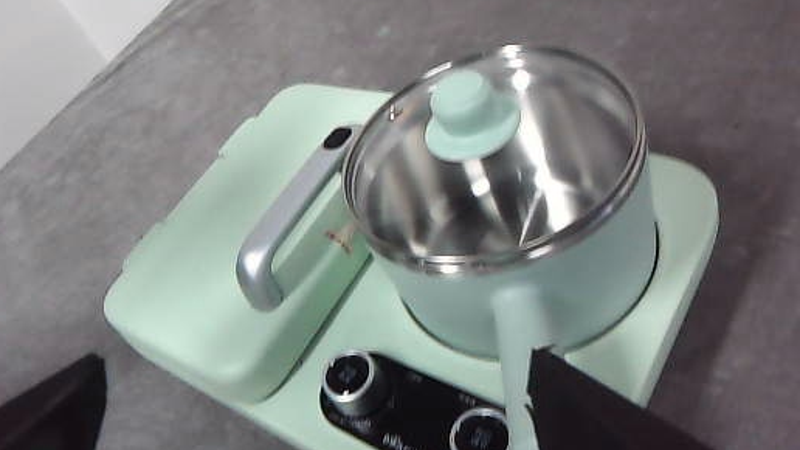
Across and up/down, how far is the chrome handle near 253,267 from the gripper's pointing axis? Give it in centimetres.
left 3.8, then down 11.4
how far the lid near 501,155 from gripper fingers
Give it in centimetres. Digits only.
27.2
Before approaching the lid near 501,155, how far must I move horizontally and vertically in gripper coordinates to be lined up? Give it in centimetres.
right 9.8, then down 3.7
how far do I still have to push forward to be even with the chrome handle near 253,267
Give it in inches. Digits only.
10.9
